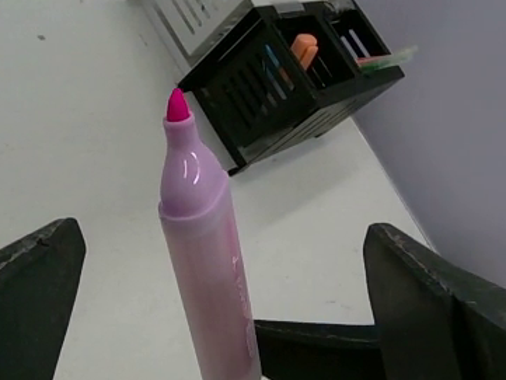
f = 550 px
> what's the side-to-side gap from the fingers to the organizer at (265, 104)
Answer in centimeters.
right: 2.7cm
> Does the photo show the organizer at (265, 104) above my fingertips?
yes
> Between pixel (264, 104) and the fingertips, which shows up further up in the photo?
pixel (264, 104)
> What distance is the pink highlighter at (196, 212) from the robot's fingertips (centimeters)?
2.5cm
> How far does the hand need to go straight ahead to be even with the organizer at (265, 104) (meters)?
0.292m
